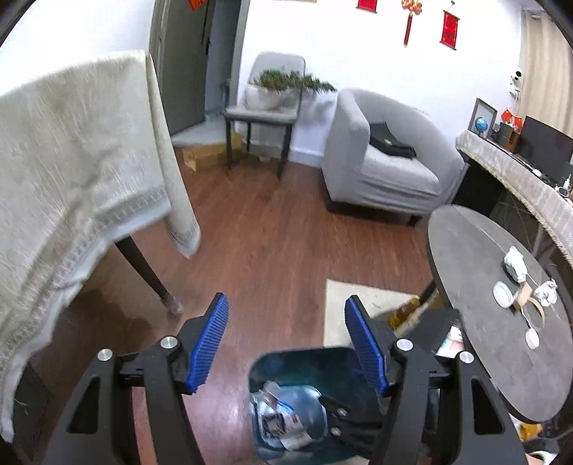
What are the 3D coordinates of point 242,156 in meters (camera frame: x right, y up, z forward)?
(-0.338, 0.583, 1.680)

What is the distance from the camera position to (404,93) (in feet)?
4.095

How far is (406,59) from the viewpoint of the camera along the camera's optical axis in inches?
42.75

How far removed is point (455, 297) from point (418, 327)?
12.4cm

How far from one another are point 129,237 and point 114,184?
0.218 meters

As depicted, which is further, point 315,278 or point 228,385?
point 315,278

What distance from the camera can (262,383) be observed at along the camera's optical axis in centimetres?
48.3

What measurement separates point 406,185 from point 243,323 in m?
0.992

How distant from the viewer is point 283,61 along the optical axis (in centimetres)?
122.1

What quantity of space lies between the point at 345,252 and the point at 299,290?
1.036ft

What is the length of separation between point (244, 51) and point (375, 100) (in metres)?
0.978

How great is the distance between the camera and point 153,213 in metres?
0.347

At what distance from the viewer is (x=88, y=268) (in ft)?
0.795

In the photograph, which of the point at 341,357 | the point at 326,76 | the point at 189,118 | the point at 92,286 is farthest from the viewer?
the point at 189,118

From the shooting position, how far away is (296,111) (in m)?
1.275

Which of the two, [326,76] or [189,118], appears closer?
[326,76]

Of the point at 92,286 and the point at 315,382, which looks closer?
the point at 315,382

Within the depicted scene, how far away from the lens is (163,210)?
366 mm

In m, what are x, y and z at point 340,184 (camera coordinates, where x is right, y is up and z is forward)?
(0.264, 0.236, 1.099)

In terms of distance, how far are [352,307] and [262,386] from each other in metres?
0.528

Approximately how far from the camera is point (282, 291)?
0.817 meters

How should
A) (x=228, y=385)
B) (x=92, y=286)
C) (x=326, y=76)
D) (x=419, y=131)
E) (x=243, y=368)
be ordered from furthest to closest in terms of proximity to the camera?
1. (x=326, y=76)
2. (x=419, y=131)
3. (x=92, y=286)
4. (x=243, y=368)
5. (x=228, y=385)

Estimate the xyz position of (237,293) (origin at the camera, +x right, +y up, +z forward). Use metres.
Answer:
(-0.175, -0.216, 0.782)
